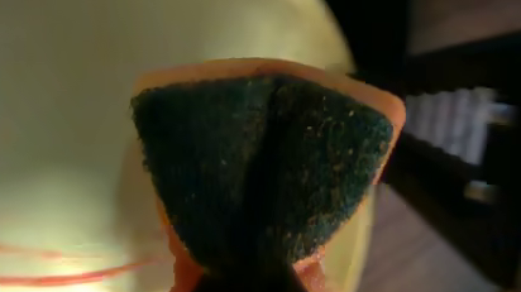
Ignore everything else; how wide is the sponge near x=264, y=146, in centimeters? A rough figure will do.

Approximately 4cm.

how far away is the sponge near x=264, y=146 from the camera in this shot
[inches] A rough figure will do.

Estimated at 3in.

